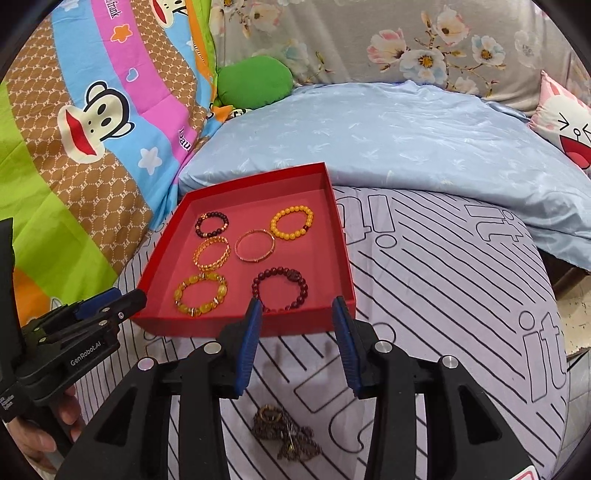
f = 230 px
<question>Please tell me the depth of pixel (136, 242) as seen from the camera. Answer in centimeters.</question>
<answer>Looks like 36.8 centimetres.</answer>
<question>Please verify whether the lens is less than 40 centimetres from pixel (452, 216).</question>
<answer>Yes.</answer>
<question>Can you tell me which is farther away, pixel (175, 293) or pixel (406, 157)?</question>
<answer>I think pixel (406, 157).</answer>
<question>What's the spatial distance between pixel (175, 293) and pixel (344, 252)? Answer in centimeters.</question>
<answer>The distance is about 21.5 centimetres.</answer>
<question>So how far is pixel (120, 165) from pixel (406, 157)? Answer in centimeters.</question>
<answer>Close to 53.2 centimetres.</answer>
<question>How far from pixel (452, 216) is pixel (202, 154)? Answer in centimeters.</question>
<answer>I'd say 55.6 centimetres.</answer>
